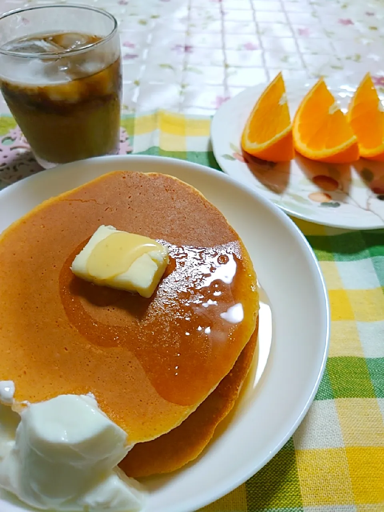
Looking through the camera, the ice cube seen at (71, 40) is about 15.5 inches away.
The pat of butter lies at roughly 11.7 inches from the camera.
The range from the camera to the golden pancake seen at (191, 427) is 11.2 inches.
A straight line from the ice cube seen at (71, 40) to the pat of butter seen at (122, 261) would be 6.9 inches long.
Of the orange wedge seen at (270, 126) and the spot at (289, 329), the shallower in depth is the spot at (289, 329).
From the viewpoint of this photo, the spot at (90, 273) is 11.7 inches away.
